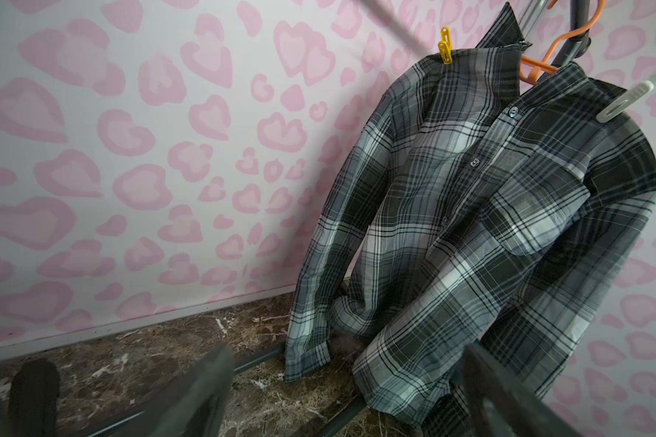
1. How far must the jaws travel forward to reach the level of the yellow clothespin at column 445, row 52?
34.8 cm
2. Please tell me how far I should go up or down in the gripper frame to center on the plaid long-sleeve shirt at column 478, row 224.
6.7 cm down
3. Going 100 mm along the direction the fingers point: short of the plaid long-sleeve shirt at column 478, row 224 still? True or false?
true
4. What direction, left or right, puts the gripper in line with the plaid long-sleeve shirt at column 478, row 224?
right
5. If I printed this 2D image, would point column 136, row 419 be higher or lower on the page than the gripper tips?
lower
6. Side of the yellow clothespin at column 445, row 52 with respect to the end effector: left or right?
right
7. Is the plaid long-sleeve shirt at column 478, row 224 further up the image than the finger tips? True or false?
true
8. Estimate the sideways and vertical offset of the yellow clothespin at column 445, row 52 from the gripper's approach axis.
14.2 cm right, then 12.2 cm up
